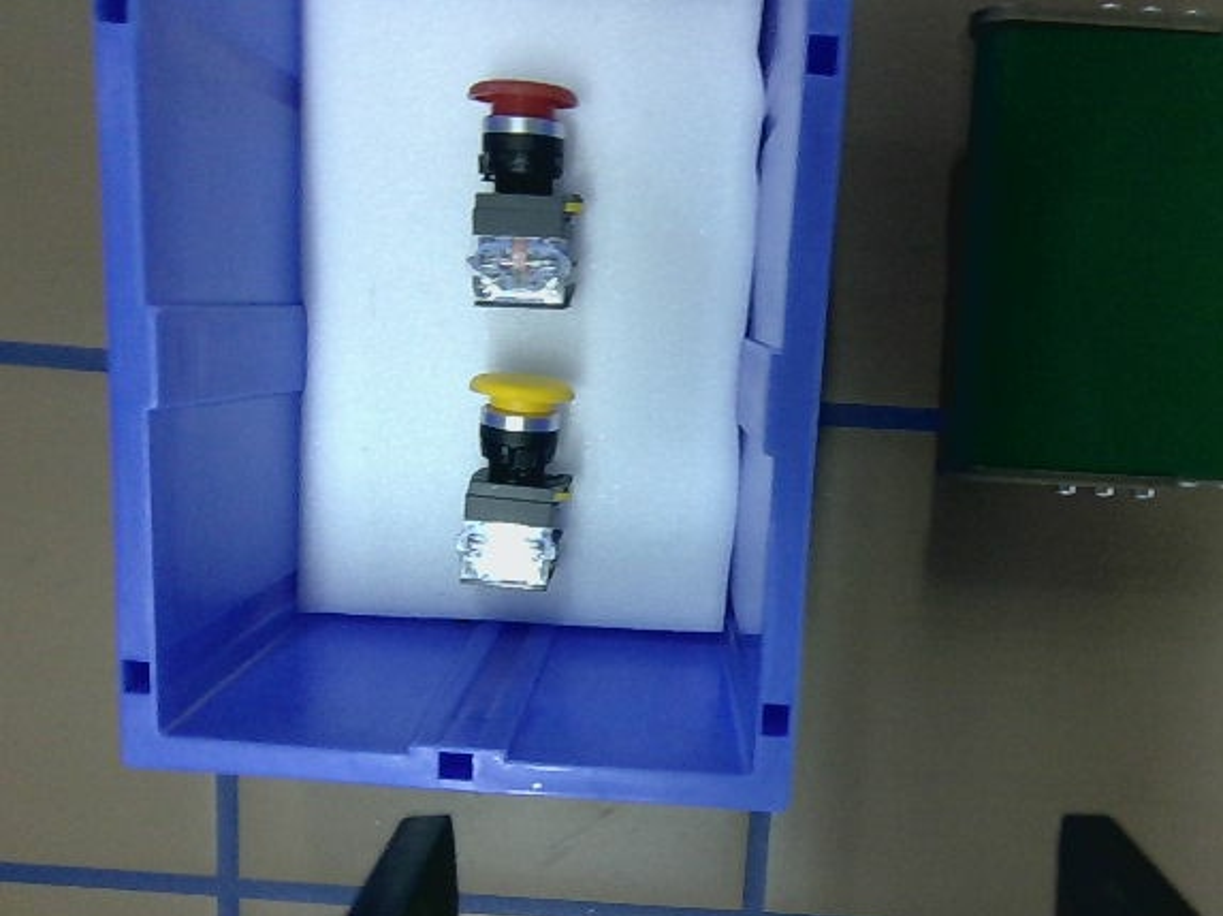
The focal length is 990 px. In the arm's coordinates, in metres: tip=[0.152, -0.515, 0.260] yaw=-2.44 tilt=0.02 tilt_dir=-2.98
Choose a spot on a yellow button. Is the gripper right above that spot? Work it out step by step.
Yellow button: pixel (515, 391)
Where the gripper would land: (712, 549)
Error right in the image ≈ -0.072 m
Error up in the image ≈ 0.066 m
Image right, in the arm's axes = (cos(yaw), sin(yaw)) = (cos(-2.44), sin(-2.44)) = (-0.764, -0.645)
Image up, in the arm's axes = (-sin(yaw), cos(yaw)) = (0.645, -0.764)
Move = error right × image right + error up × image up = -0.072 × (-0.764, -0.645) + 0.066 × (0.645, -0.764) = (0.098, -0.004) m
New position = tip + move = (0.152, -0.515) + (0.098, -0.004) = (0.250, -0.519) m
Length of the move = √(0.098² + (-0.004)²) = 0.098 m
Lined up (within 0.02 m)? 0.098 ≥ 0.02, so no
